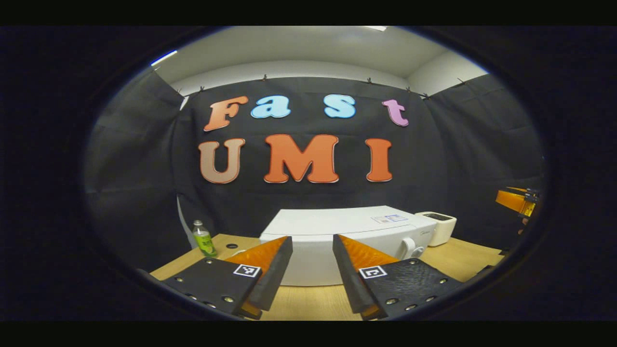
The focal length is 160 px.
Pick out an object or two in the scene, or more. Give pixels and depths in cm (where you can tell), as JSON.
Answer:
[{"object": "bottle", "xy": [204, 238], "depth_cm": 44.7}, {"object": "table", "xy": [313, 301]}]

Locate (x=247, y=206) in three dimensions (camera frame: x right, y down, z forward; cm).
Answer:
(-34.6, 19.2, 81.6)

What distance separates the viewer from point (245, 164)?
0.801 m

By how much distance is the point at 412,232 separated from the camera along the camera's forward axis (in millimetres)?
293

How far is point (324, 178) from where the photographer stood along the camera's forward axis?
82.0 centimetres

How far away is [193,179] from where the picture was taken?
836mm

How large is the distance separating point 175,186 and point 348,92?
4.528 ft

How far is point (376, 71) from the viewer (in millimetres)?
1369

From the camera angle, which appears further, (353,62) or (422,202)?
(353,62)

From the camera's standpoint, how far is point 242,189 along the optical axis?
2.642 feet

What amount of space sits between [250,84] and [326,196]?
1044 mm

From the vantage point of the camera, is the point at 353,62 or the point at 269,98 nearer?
the point at 269,98

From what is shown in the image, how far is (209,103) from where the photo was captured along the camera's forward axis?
88.0 cm

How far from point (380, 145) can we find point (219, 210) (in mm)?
1068

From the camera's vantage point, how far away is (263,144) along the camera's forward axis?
811 mm

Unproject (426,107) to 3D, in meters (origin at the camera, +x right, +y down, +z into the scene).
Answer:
(0.960, -0.631, 0.853)

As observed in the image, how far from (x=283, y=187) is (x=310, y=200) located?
17.1cm

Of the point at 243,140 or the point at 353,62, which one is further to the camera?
the point at 353,62
